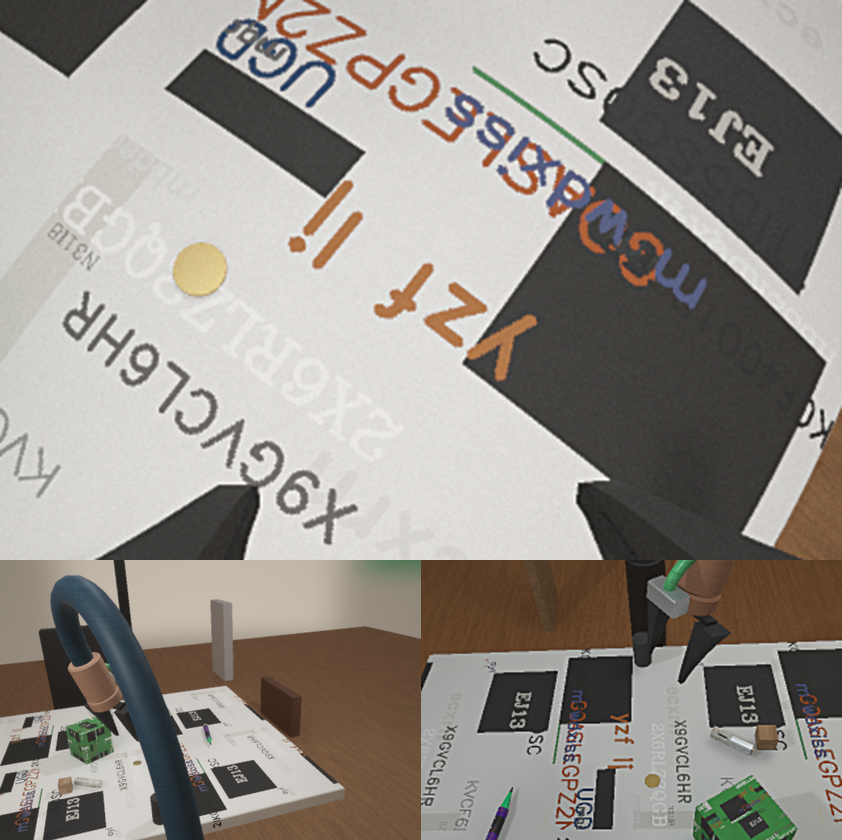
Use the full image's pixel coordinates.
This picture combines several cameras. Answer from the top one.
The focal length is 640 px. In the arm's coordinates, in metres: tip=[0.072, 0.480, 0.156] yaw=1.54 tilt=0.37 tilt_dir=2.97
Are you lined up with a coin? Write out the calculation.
Coin: pixel (199, 268)
Spot straight below the gripper: (375, 474)
Offset right in the image ≈ -0.071 m
Offset up in the image ≈ 0.081 m
Image right, in the arm's axes = (cos(yaw), sin(yaw)) = (cos(1.54), sin(1.54)) = (0.031, 1.000)
Image up, in the arm's axes = (-sin(yaw), cos(yaw)) = (-1.000, 0.031)
Move = offset right × image right + offset up × image up = -0.071 × (0.031, 1.000) + 0.081 × (-1.000, 0.031) = (-0.083, -0.068) m
Goal = tip + move = (0.072, 0.480) + (-0.083, -0.068) = (-0.011, 0.412) m
Length of the move = √((-0.083)² + (-0.068)²) = 0.107 m
Lined up (within 0.02 m)? 0.107 ≥ 0.02, so no
